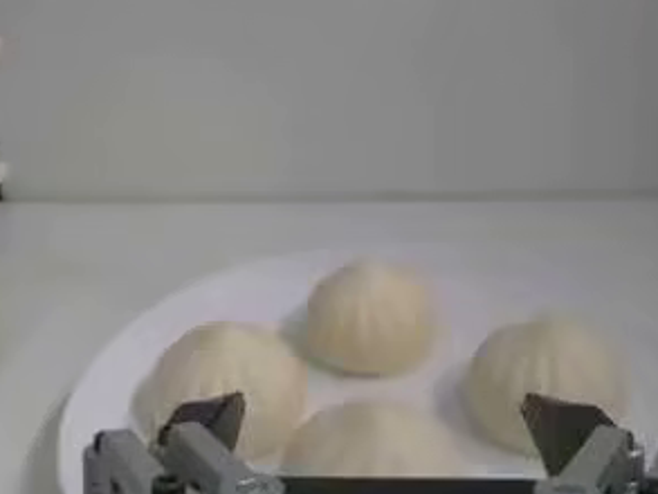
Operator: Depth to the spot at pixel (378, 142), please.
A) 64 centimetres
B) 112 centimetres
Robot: A
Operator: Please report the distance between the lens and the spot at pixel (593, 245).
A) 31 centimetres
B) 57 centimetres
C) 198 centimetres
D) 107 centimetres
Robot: B
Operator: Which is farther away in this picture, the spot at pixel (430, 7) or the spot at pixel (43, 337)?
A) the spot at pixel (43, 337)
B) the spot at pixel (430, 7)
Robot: B
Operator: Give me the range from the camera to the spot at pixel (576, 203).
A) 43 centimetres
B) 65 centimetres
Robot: B
